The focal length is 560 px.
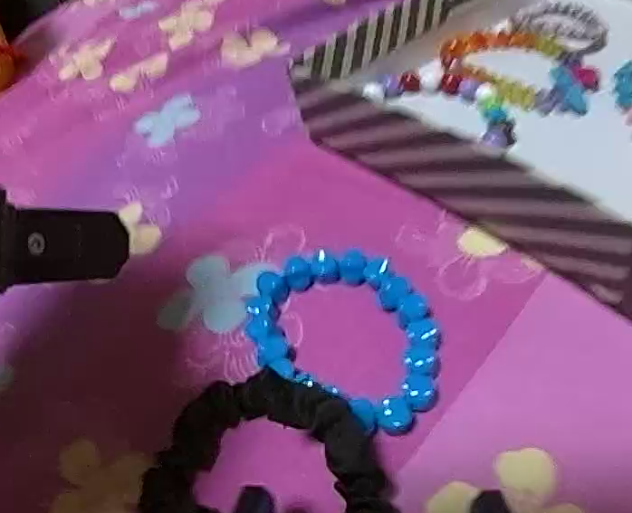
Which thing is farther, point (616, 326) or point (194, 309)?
point (194, 309)

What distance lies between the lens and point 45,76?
0.406 meters

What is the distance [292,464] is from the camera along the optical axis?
14.2 centimetres

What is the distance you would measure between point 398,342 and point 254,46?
0.767ft

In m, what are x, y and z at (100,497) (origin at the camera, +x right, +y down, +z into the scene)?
(-0.068, 0.071, 0.149)

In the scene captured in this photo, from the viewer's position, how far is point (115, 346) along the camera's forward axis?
7.42 inches

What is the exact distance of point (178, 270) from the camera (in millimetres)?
205

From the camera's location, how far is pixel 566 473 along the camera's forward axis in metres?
0.122

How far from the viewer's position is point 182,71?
32.0 cm

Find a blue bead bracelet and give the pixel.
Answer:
[349, 337]

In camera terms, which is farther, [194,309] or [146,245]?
[146,245]

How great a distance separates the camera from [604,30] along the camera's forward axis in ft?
0.823

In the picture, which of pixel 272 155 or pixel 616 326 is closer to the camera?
pixel 616 326

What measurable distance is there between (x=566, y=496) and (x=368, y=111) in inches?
5.38

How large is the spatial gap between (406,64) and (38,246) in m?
0.189

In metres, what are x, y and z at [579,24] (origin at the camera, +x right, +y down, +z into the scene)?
(0.139, -0.135, 0.263)

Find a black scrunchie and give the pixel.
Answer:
[273, 474]

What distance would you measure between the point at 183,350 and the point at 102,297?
5.1 cm

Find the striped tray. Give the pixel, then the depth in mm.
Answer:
[572,247], 147 mm

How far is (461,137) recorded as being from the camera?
157mm
